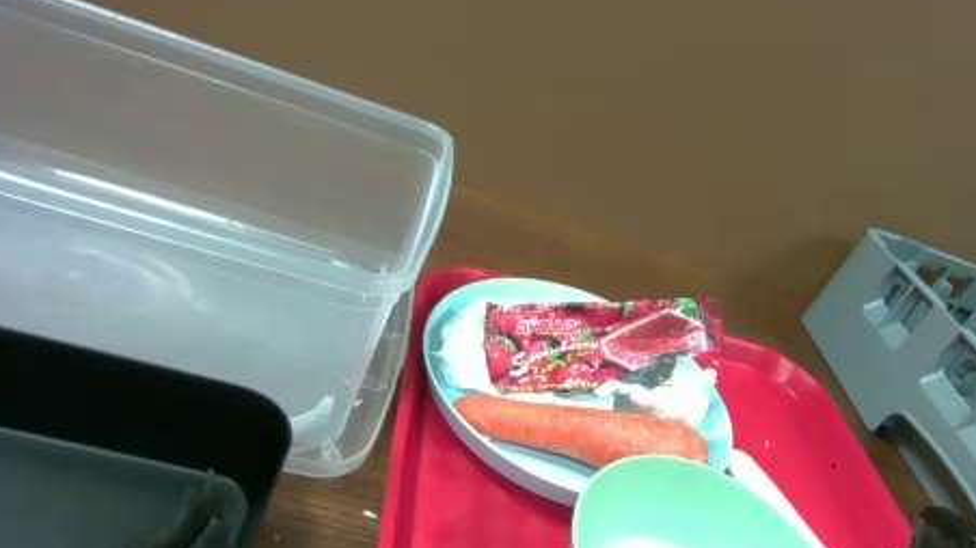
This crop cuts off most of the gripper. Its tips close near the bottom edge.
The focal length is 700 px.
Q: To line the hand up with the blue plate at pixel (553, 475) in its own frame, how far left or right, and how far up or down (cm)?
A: left 0.9, down 16.0
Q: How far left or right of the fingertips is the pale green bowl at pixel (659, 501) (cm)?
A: right 4.1
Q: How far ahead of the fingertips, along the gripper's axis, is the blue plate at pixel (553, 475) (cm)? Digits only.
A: 20.1
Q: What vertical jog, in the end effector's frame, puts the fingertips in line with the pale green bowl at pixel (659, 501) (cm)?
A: down 15.5
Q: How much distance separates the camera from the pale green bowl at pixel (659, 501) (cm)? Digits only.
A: 32.2
